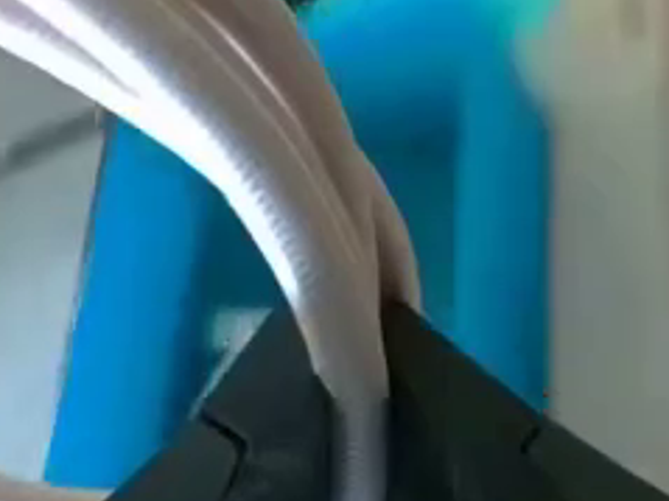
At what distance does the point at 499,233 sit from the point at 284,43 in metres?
0.194

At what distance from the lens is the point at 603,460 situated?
0.069 metres

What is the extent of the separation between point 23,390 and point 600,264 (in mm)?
2015

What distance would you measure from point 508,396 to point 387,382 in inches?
0.45

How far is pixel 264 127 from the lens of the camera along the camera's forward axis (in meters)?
0.078

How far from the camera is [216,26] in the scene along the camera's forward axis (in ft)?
0.272

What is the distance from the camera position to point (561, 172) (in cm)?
33.9

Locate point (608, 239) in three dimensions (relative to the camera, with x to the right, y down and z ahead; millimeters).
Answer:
(94, -4, 318)

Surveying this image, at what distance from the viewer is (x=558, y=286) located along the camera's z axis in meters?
0.325

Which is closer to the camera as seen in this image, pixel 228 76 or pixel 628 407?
pixel 228 76

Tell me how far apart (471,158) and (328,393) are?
21.4cm

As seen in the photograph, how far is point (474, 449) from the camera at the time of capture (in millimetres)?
70

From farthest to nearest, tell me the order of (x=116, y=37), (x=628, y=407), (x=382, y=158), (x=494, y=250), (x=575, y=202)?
(x=382, y=158) → (x=575, y=202) → (x=628, y=407) → (x=494, y=250) → (x=116, y=37)

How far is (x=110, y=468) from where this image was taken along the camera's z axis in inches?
14.70

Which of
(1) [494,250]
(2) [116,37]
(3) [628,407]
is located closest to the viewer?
(2) [116,37]

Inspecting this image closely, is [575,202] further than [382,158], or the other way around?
[382,158]

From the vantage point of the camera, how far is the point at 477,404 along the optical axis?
0.077m

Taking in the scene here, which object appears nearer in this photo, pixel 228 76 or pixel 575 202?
pixel 228 76

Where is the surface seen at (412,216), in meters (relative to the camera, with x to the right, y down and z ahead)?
(0.031, -0.014, 0.376)

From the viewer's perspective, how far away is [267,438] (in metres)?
0.070

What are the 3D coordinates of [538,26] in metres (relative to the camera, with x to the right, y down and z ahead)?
(0.083, -0.092, 0.369)

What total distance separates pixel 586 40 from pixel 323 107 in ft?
0.943

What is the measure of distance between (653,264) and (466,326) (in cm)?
8.0
